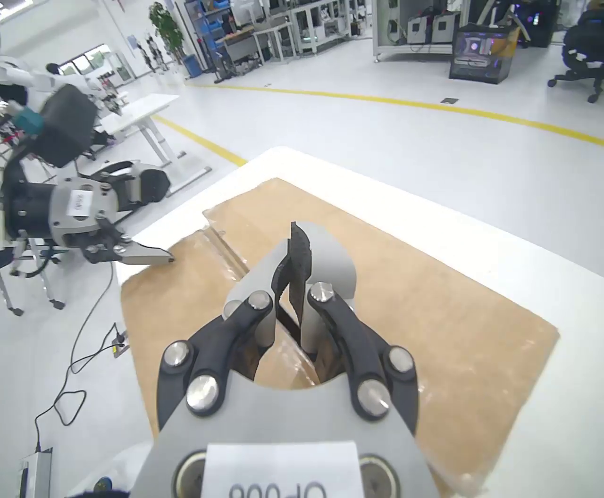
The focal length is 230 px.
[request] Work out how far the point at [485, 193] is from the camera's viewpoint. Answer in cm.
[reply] 113.9 cm
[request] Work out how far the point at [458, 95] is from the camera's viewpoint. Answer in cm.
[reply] 183.0 cm
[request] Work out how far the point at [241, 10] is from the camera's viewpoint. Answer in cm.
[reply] 406.4 cm
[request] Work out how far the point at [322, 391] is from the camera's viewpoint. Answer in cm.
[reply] 6.0 cm
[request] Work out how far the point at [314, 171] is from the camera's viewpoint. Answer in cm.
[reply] 58.8 cm
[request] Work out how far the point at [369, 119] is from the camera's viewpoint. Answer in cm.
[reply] 194.7 cm
